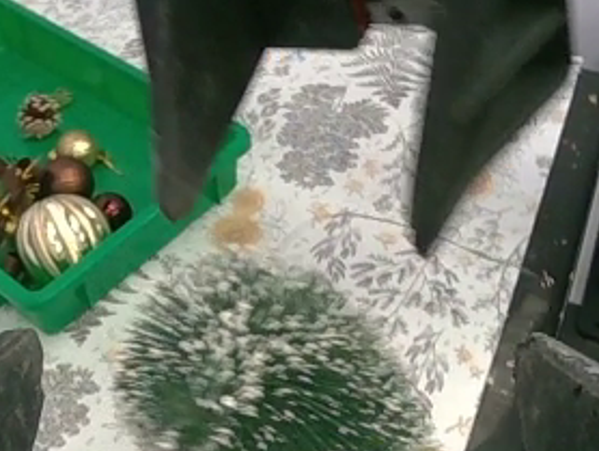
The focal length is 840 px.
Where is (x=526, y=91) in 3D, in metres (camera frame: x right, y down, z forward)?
(0.065, -0.038, 0.244)

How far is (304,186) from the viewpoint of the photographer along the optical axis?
76.7 centimetres

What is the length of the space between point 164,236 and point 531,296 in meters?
0.305

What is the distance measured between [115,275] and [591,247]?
1.304 feet

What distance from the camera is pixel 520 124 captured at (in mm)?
246

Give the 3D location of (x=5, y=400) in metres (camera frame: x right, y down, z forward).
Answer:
(-0.045, 0.027, 0.128)

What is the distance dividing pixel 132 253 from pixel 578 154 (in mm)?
439

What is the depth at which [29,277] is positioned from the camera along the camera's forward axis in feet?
2.136

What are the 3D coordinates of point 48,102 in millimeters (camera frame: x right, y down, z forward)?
(-240, -117, 800)

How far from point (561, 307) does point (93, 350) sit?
1.222 ft

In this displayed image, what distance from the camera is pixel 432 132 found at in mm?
215

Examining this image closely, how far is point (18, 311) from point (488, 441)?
14.81 inches

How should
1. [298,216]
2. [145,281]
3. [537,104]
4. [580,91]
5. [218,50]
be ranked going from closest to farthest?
1. [537,104]
2. [218,50]
3. [145,281]
4. [298,216]
5. [580,91]

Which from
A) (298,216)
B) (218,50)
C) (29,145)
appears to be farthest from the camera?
(29,145)

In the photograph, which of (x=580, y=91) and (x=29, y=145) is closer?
(x=29, y=145)

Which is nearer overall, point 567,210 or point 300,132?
point 567,210

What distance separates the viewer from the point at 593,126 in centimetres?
83.4

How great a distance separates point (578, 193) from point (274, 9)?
56.3 cm

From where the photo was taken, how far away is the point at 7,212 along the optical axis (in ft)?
2.306

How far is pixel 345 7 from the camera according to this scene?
26.9 centimetres

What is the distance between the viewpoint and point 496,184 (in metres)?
0.771

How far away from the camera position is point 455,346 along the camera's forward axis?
64.7 cm

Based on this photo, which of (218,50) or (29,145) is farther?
(29,145)
